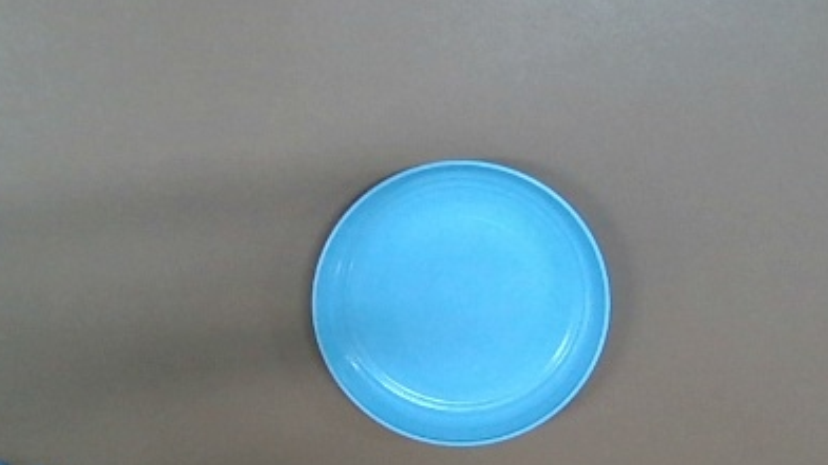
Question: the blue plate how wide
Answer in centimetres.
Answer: 19.8 centimetres

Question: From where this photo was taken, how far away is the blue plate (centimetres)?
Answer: 56.2 centimetres

